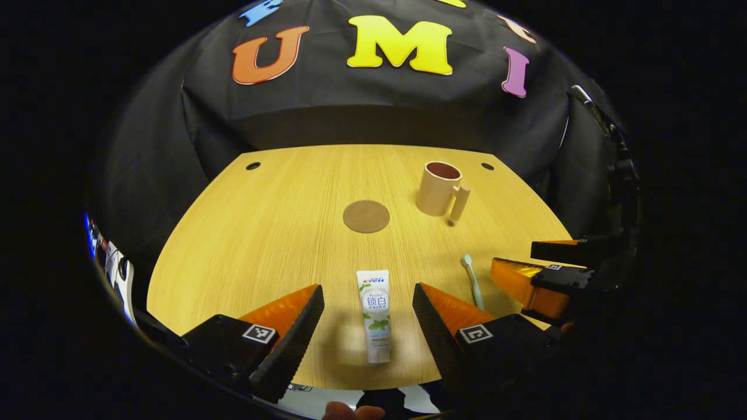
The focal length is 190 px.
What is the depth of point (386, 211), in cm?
36.4
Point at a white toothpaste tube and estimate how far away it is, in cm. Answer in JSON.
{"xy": [374, 315], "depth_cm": 20.1}
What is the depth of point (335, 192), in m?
0.41
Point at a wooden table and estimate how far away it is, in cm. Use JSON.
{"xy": [280, 233], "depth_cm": 31.3}
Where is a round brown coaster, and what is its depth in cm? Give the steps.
Position in the image: (366, 216)
Edge pixels: (342, 216), (390, 216)
Size in pixels = 390 − 342 = 48 px
Physical size ≈ 9.0 cm
Depth = focal length × physical size ÷ size in pixels = 190 × 9.0 ÷ 48 = 35.6 cm
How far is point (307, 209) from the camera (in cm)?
36.6
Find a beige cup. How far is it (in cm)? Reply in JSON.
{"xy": [439, 188], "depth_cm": 31.1}
